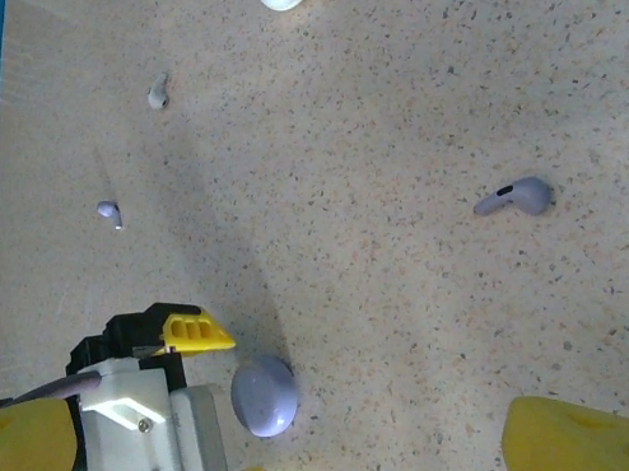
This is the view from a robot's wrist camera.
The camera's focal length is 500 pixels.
Question: In top-left-origin pixel coordinates, is the y of the tiny whitish bud at [157, 89] minus the y of the tiny lavender bud at [108, 211] positive or negative?
Answer: negative

Question: If the tiny lavender bud at [108, 211] were pushed sideways toward the image's middle, would it go left or right?
Answer: right

